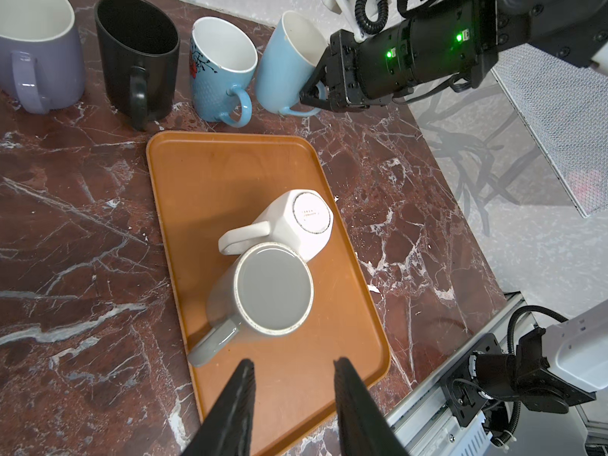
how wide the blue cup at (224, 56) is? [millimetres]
78 millimetres.
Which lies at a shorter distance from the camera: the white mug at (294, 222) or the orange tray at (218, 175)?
The white mug.
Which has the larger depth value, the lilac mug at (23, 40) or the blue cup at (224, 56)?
The blue cup.
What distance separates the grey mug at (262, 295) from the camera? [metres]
0.214 metres.
